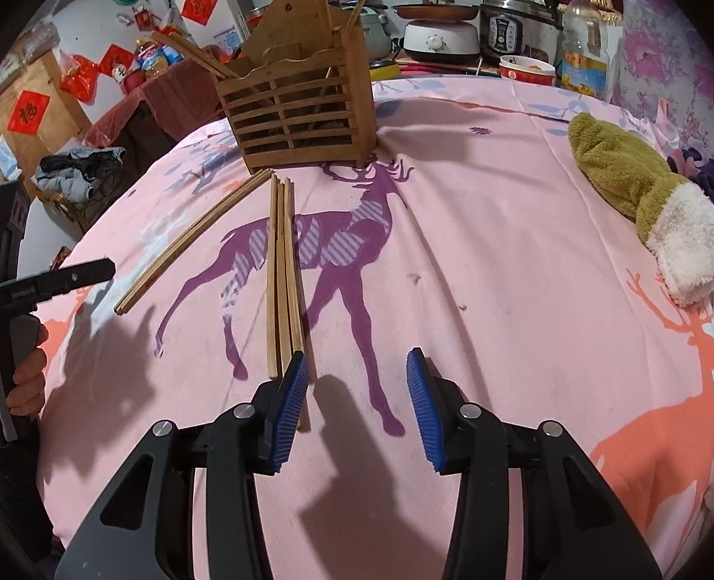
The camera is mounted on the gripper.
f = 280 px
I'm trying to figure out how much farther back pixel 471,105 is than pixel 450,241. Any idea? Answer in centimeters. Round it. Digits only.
14
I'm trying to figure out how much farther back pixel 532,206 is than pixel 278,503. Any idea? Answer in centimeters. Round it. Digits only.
8
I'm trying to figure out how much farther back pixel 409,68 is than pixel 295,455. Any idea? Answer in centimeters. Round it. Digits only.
50
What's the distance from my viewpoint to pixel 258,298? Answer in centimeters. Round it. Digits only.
17
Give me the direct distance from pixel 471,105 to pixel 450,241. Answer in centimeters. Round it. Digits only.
29
